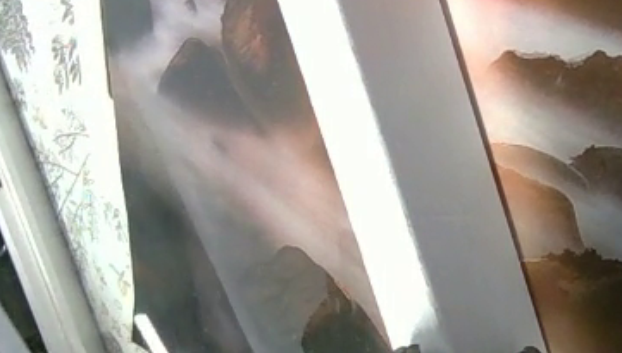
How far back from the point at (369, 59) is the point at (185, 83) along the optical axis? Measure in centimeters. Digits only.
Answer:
11.1
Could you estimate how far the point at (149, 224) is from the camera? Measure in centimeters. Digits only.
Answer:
32.2
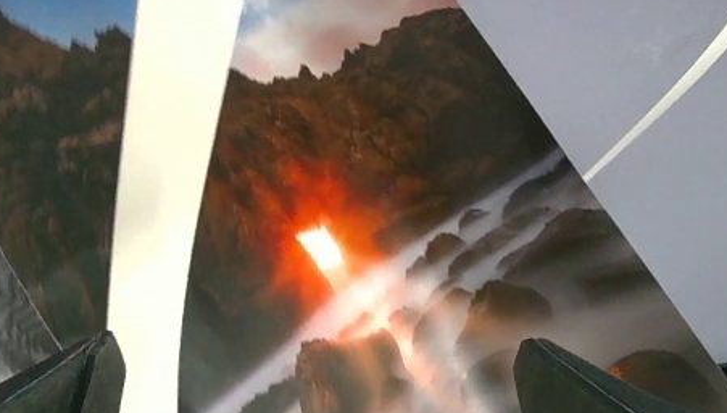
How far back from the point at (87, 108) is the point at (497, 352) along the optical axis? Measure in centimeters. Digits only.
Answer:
7.2
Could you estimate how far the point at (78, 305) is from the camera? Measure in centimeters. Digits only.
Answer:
24.3
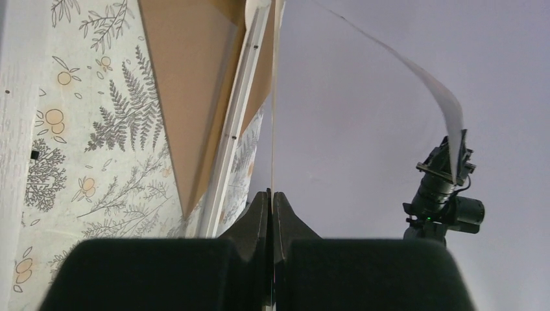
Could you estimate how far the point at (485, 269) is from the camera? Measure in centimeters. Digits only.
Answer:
77.1
